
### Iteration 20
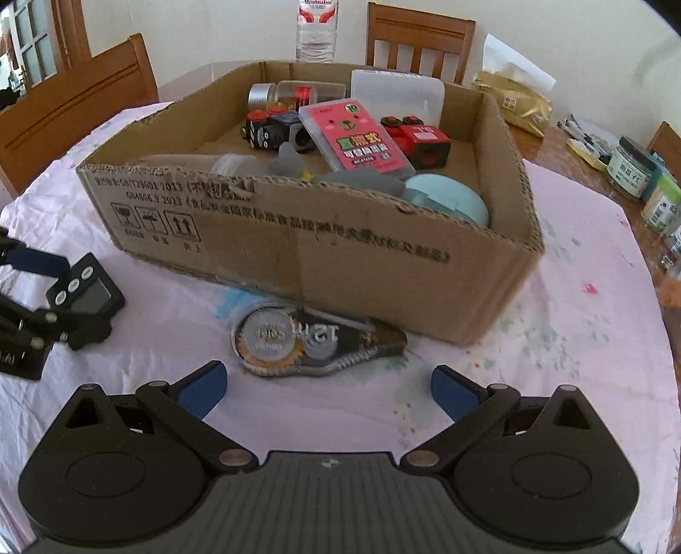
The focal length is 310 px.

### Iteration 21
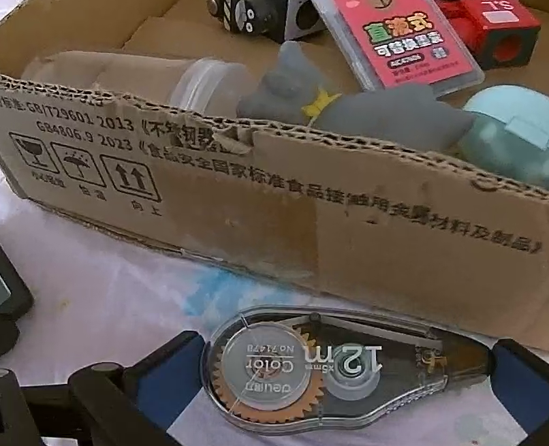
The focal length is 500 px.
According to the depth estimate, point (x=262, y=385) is 129 millimeters from the camera.
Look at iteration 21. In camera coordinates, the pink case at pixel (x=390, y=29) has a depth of 214 millimeters.
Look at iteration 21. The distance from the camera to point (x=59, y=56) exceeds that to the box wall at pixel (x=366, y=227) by 49 millimeters.
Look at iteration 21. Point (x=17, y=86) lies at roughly 152 millimeters from the camera.
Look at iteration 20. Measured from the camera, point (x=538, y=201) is 248 millimeters away.
